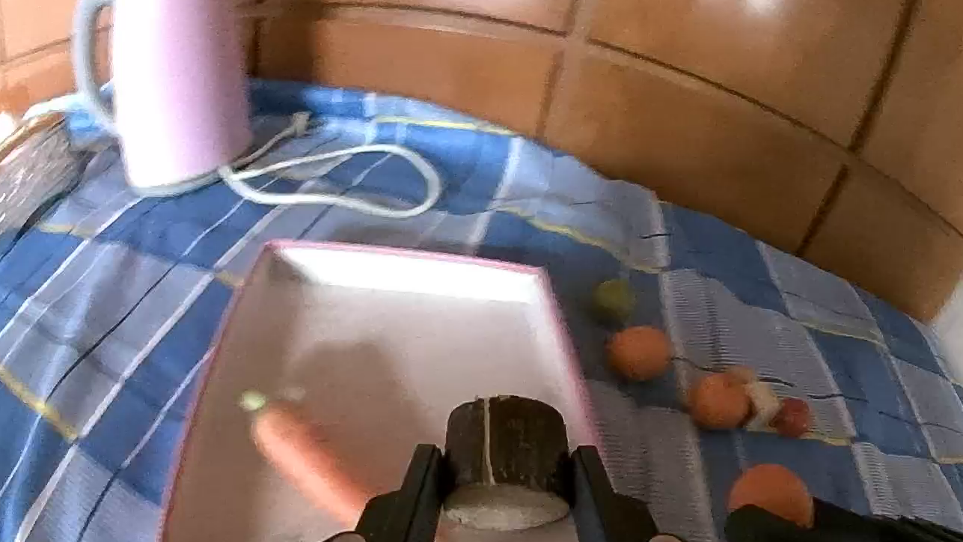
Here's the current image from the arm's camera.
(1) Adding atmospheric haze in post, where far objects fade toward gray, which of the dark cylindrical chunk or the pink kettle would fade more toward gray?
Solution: the pink kettle
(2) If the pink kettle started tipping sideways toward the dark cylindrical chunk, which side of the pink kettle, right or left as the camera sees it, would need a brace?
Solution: right
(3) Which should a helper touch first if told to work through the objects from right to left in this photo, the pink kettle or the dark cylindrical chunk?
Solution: the dark cylindrical chunk
